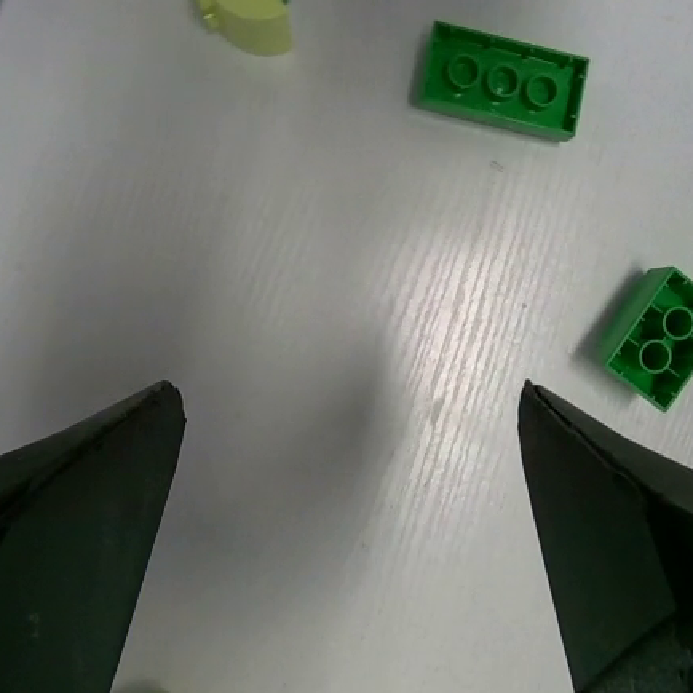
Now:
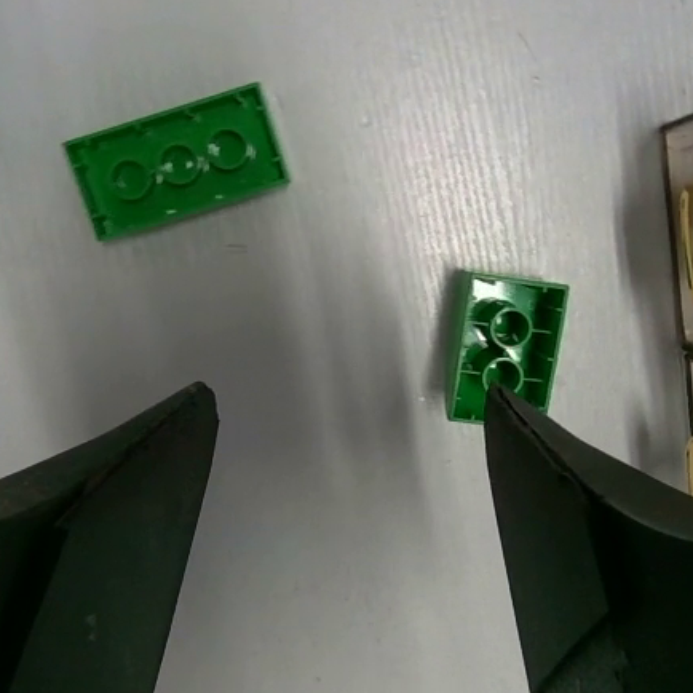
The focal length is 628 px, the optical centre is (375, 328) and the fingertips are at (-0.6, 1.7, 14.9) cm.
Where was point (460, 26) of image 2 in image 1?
out of view
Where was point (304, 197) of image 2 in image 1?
[564, 158]
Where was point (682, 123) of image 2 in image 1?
out of view
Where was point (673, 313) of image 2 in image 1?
out of view
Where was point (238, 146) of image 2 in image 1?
[548, 94]
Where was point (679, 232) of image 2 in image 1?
out of view
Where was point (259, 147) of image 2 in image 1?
[560, 104]
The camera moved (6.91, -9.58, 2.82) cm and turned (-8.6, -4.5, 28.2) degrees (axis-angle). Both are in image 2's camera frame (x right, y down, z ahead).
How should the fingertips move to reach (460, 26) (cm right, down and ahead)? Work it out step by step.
Same point in image 1: out of view, so can't triangulate
Depth by eye ≈ 20.3 cm
Right of the camera = (x - centre x) × depth / focal length = (460 - 375) × 20.3 / 628 = 2.7 cm
Down from the camera = (y - centre y) × depth / focal length = (26 - 328) × 20.3 / 628 = -9.8 cm
From the fingertips = (right, down, depth) - fingertips = (2.7, -9.8, 20.3) - (-0.6, 1.7, 14.9) = (3.3, -11.5, 5.4) cm
Would closing now pinch that exact spot? no
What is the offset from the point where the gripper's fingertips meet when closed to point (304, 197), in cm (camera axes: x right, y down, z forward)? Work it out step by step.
Same point in image 1: (564, 158)
Lens distortion: small
With the camera's turn undone = (564, 158) rotated by (8.6, 4.5, -28.2) degrees = (494, -40)
Shift in y = -40 - 197 = -237 px
Pixels from centre = -40 - 328 = -368 px
Depth = (focal length × move down - pixels from centre × move ahead) / shift = (628 × (-9.58) - (-368) × 2.82) / (-237) = (-6016.24 - (-1037.76)) / (-237) = -4978.48 / (-237) = 21.0 cm
Right of the camera = (x - centre x) × depth / focal length = (304 - 375) × 21.0 / 628 = -2.4 cm
Down from the camera = (y - centre y) × depth / focal length = (197 - 328) × 21.0 / 628 = -4.4 cm
From the fingertips = (right, down, depth) - fingertips = (-2.4, -4.4, 21.0) - (-0.6, 1.7, 14.9) = (-1.8, -6.1, 6.1) cm
Would closing now pinch that exact spot? no
